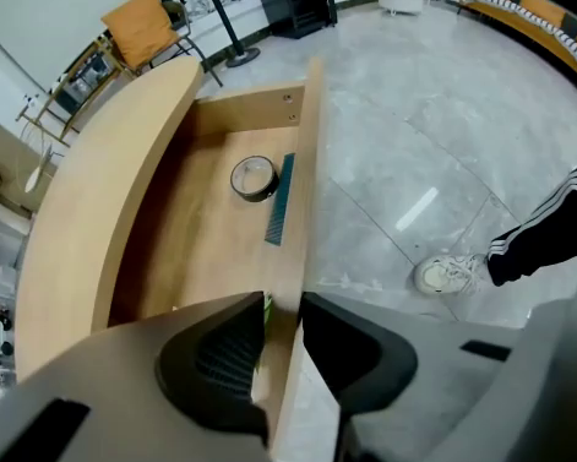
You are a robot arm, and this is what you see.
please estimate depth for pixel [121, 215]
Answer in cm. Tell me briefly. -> The camera is separated from pixel [121, 215] by 12.3 centimeters.
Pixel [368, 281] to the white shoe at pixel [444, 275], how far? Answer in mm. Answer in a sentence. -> Pixel [368, 281] and the white shoe at pixel [444, 275] are 199 millimeters apart.
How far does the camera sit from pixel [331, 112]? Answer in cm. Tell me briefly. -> Measured from the camera, pixel [331, 112] is 69.2 centimeters away.
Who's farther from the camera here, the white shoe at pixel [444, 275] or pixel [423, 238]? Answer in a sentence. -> Checking the white shoe at pixel [444, 275] against pixel [423, 238], the farther from the camera turns out to be pixel [423, 238].
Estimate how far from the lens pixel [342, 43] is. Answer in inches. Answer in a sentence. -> In this image, the depth of pixel [342, 43] is roughly 34.7 inches.
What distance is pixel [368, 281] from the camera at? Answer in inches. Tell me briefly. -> The camera sees pixel [368, 281] at a depth of 19.1 inches.
